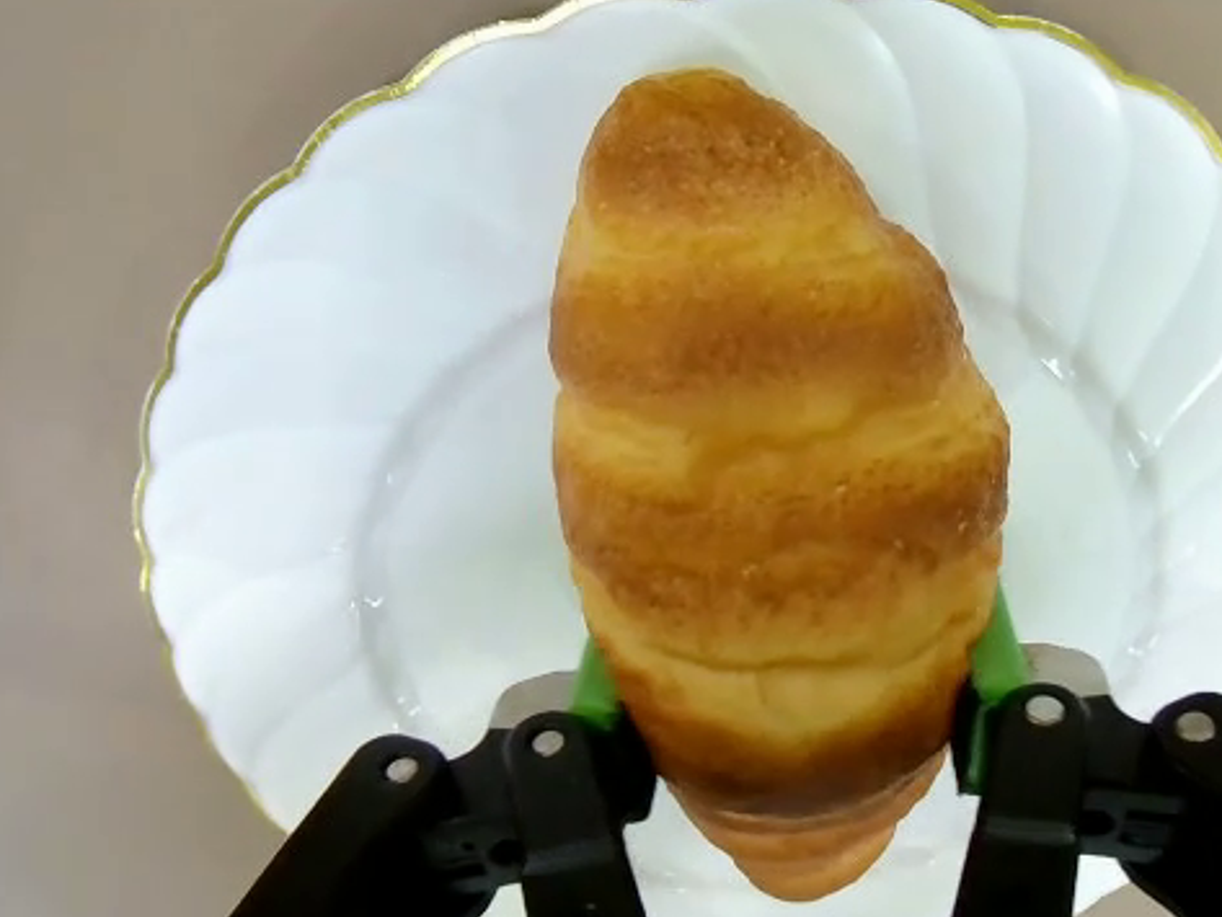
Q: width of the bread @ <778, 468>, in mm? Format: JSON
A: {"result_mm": 55}
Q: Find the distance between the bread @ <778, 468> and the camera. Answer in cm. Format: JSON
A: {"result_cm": 10.3}
